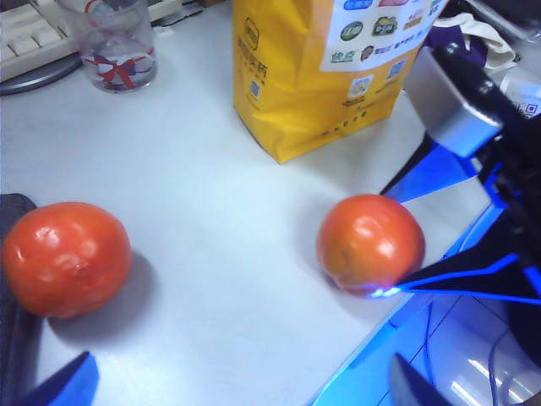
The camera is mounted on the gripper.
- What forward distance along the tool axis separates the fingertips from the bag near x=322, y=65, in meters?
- About 0.235 meters.
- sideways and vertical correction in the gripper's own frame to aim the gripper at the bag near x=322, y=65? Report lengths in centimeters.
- It's 4.0 centimeters right and 3.1 centimeters up.
